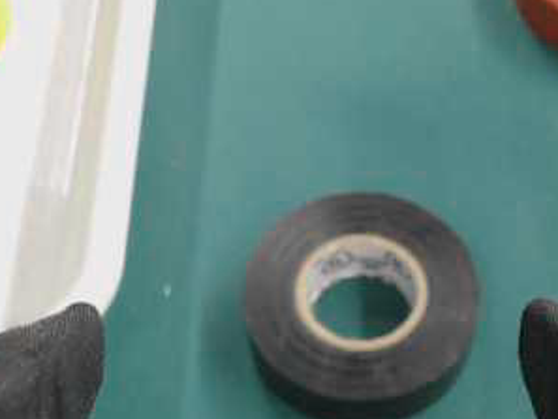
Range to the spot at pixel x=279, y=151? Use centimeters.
38.3 cm

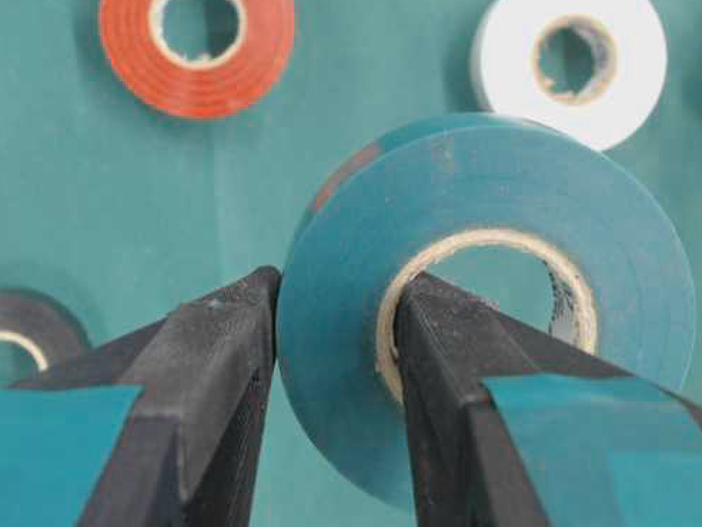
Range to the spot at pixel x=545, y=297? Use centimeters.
39.8 cm

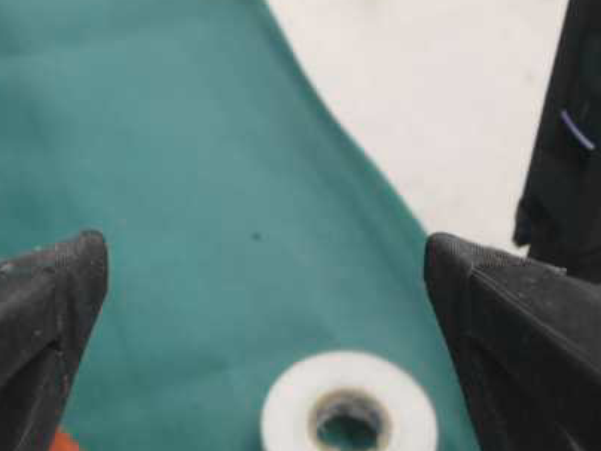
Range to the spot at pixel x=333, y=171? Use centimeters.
54.3 cm

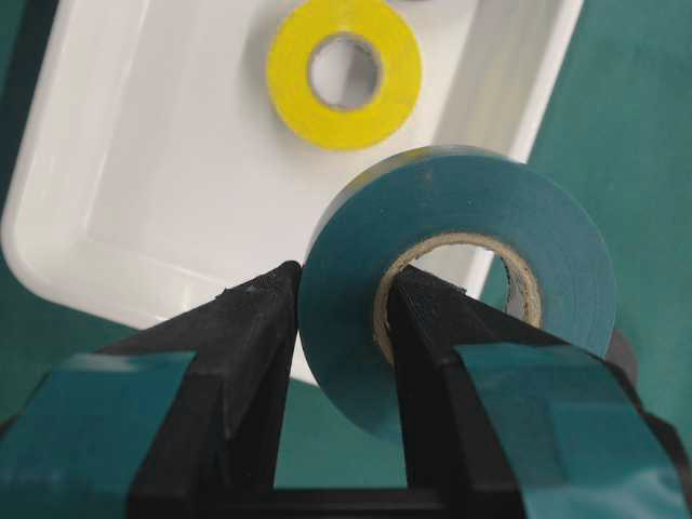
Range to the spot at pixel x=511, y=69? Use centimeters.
32.6 cm

